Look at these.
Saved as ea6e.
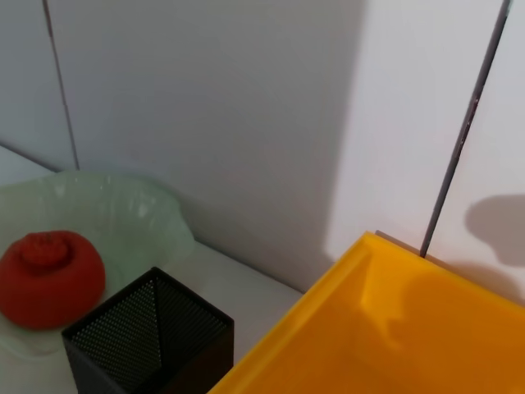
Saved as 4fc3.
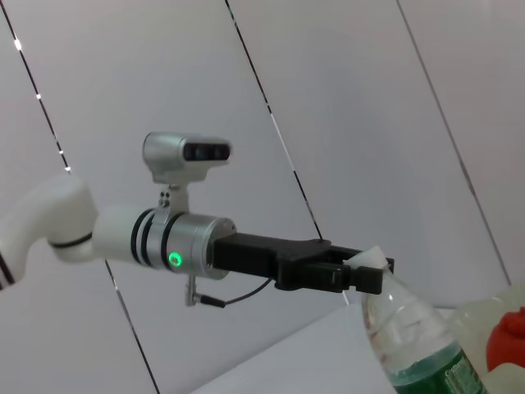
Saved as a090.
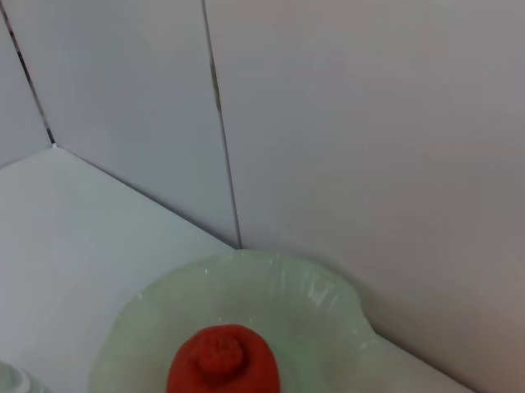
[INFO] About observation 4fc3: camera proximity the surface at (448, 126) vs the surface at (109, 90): the surface at (448, 126)
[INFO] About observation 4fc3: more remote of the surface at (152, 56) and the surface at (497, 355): the surface at (152, 56)
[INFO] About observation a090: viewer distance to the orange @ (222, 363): 366 millimeters
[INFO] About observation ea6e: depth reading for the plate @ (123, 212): 500 millimeters
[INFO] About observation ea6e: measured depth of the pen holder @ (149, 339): 356 millimeters
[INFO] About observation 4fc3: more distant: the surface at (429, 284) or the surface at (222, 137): the surface at (222, 137)
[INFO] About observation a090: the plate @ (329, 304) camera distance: 432 millimeters
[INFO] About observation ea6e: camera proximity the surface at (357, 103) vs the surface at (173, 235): the surface at (357, 103)
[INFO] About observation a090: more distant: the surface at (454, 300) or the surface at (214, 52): the surface at (214, 52)
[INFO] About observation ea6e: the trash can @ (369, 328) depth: 402 millimeters
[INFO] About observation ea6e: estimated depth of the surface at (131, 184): 501 millimeters
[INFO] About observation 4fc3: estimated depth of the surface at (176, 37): 1021 millimeters
